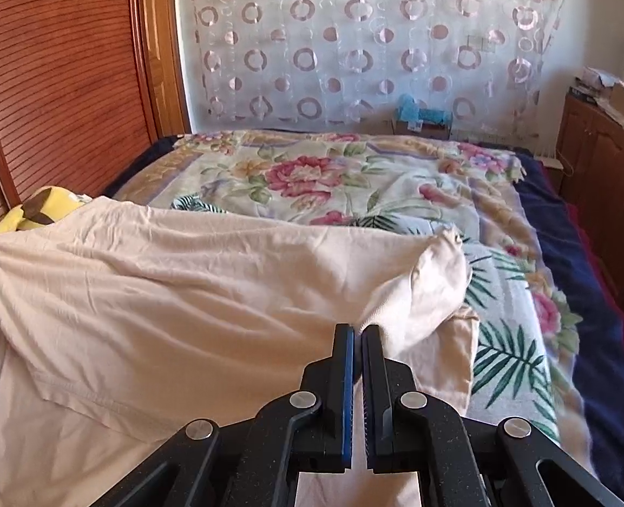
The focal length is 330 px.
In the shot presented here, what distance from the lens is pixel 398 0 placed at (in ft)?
4.39

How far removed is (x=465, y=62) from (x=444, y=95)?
233 mm

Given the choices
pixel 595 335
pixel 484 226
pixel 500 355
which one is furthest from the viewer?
pixel 484 226

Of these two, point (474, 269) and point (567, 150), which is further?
point (567, 150)

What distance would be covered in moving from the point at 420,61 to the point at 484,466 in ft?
6.25

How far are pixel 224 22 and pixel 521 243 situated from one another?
1945 mm

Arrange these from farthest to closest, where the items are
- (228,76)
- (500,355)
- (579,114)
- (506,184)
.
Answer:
1. (228,76)
2. (579,114)
3. (506,184)
4. (500,355)

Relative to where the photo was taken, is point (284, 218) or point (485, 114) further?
point (485, 114)

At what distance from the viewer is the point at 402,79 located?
1624 mm

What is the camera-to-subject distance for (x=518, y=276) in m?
0.30

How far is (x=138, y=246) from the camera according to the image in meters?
0.30

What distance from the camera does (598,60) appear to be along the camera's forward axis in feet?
3.79

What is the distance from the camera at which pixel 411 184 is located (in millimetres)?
910

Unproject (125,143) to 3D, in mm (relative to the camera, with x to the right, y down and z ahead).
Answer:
(-664, -374, 1000)

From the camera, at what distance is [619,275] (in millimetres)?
954

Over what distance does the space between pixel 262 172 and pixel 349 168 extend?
0.898ft

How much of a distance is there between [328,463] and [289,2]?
200.4cm

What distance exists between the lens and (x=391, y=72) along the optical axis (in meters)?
1.61

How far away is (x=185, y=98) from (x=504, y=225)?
6.774 feet

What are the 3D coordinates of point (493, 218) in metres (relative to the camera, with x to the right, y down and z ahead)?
(0.468, -0.092, 0.779)

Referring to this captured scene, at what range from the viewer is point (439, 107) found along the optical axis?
1.66 m

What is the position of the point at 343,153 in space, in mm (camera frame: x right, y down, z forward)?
(105, -344, 1117)

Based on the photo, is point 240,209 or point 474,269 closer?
point 474,269
